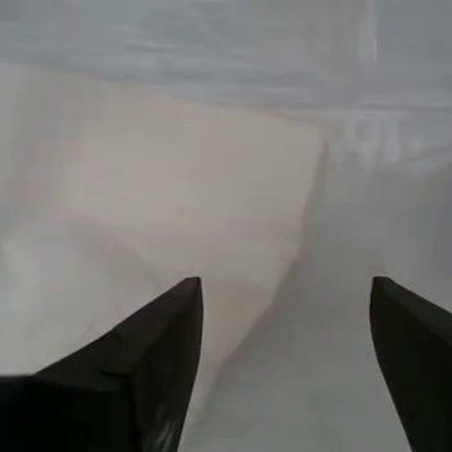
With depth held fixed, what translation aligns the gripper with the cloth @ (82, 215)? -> 72 mm to the left; 7 mm up
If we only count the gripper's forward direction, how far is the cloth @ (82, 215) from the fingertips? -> 48 mm
